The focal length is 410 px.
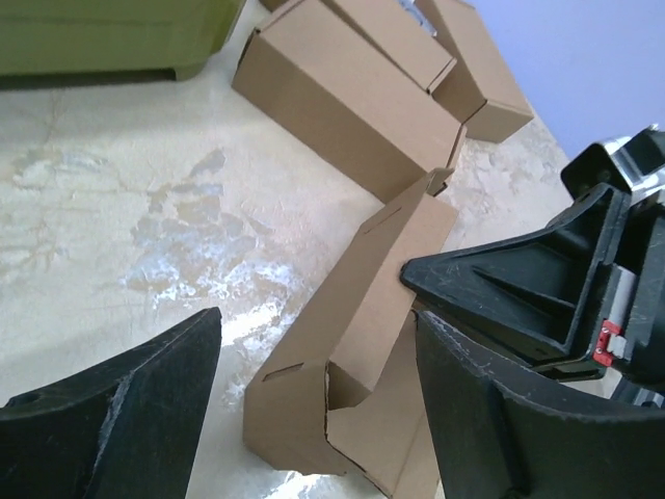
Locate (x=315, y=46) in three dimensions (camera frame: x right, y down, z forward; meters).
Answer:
(-0.018, -0.157, 0.306)

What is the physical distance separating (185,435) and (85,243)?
14.6 centimetres

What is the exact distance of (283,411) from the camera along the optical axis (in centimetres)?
18.0

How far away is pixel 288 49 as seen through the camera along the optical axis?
28.8cm

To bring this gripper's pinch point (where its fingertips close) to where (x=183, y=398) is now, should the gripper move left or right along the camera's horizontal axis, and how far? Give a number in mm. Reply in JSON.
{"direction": "left", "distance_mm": 35}

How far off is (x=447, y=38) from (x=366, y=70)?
180mm

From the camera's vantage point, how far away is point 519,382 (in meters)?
0.08

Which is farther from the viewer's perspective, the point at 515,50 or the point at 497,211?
the point at 515,50

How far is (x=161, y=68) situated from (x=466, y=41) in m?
0.35

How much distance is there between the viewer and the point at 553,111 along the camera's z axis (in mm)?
640

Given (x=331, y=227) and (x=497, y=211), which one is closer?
(x=331, y=227)

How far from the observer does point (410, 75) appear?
36.2cm

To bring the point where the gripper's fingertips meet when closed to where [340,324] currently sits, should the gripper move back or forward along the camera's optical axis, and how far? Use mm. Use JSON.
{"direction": "forward", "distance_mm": 37}

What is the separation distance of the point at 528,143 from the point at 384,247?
43.1cm

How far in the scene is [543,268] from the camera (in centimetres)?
20.5

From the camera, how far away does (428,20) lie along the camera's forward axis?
466 mm

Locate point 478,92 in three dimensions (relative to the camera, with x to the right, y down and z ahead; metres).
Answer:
(0.145, -0.168, 0.420)

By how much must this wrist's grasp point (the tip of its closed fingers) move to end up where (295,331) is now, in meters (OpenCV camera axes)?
(-0.017, 0.020, 0.085)

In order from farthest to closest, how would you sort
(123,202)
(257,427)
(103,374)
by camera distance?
(123,202)
(257,427)
(103,374)

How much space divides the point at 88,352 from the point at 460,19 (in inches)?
20.15

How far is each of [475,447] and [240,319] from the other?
17.5 cm

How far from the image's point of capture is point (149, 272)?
223 millimetres

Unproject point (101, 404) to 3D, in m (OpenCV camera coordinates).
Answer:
(-0.043, 0.027, 0.072)

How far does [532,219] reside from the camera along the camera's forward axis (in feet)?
1.53

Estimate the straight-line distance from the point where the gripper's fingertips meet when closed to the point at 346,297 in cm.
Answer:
6.1

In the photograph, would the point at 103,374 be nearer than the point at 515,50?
Yes

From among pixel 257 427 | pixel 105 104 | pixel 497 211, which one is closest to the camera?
pixel 257 427
